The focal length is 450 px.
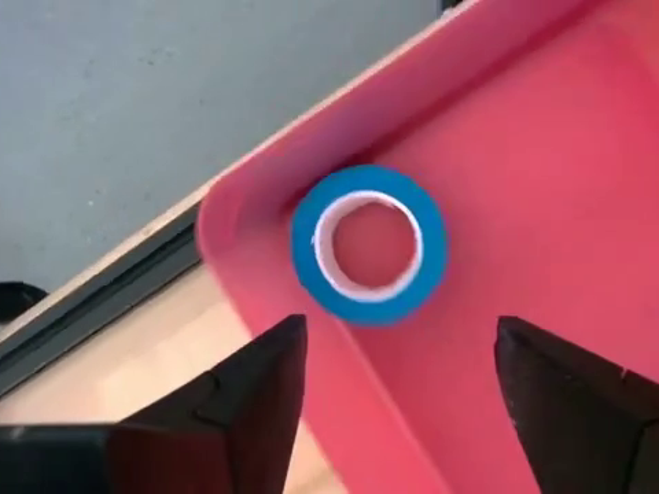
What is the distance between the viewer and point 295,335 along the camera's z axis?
94mm

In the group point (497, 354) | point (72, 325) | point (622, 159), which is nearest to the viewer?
point (497, 354)

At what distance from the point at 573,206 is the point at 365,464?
0.406 feet

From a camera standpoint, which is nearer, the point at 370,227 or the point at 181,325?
the point at 370,227

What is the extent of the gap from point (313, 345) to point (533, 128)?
0.120m

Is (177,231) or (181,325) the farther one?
(181,325)

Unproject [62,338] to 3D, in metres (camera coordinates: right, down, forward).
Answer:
(-0.123, 0.042, 0.212)

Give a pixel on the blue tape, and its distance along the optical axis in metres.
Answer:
[368,246], 0.187 metres

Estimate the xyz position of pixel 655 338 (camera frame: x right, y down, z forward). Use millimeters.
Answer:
(126, 35, 163)

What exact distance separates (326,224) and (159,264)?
0.078 m

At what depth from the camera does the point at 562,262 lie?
170mm

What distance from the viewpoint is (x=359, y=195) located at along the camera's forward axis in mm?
165

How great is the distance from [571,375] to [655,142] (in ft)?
0.442

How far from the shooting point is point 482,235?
0.579 ft

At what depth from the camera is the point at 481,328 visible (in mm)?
178

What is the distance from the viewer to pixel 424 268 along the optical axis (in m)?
0.162

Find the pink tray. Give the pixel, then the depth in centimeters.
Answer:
[600,247], 16.6 centimeters

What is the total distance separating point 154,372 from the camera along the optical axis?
8.55 inches

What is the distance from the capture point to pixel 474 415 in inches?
7.14
